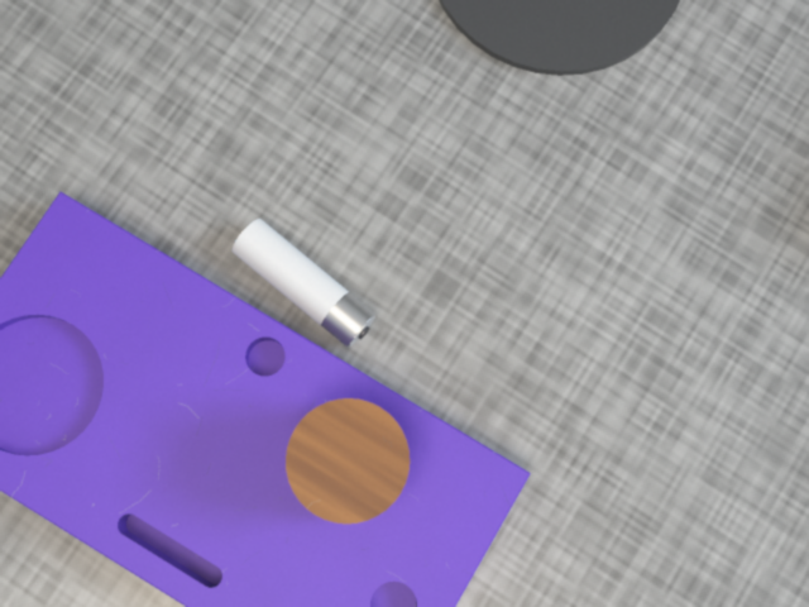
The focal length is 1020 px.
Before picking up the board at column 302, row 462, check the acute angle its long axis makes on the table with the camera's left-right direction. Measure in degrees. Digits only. 31
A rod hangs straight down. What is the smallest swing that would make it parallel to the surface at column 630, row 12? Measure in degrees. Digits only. 90
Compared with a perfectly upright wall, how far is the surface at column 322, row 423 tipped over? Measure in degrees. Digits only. 90
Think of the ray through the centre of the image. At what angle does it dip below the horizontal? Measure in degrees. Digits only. 80
